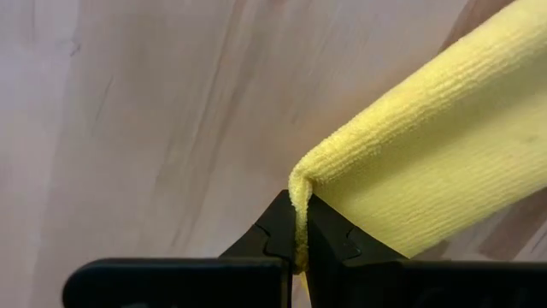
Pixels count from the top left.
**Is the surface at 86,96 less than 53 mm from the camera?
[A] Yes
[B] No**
B

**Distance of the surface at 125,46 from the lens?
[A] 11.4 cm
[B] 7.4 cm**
A

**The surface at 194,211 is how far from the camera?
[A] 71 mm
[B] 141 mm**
B

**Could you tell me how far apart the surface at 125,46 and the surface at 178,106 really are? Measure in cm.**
3.2 cm.

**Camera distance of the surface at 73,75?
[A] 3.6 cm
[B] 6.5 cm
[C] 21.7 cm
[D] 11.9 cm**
D

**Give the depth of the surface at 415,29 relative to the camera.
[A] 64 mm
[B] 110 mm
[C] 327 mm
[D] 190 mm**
B

